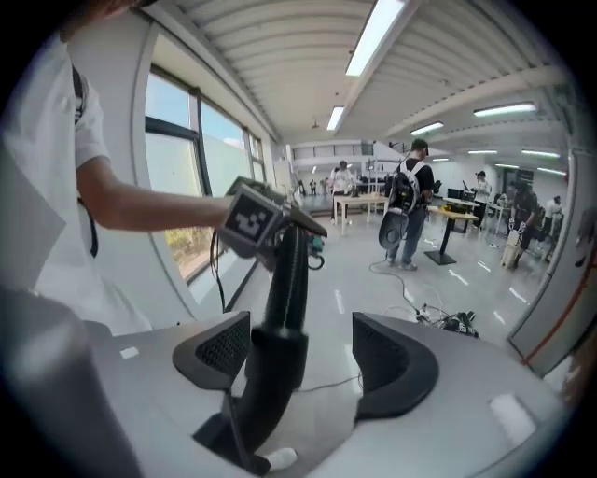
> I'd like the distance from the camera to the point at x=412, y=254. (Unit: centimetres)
around 154.7 centimetres
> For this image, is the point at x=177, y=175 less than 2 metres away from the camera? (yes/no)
yes
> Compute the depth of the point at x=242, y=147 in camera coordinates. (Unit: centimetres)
around 248.7 centimetres
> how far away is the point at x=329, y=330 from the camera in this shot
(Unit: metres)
around 1.034 metres
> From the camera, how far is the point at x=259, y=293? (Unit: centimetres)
around 162.0 centimetres
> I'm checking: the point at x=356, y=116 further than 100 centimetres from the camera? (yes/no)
yes
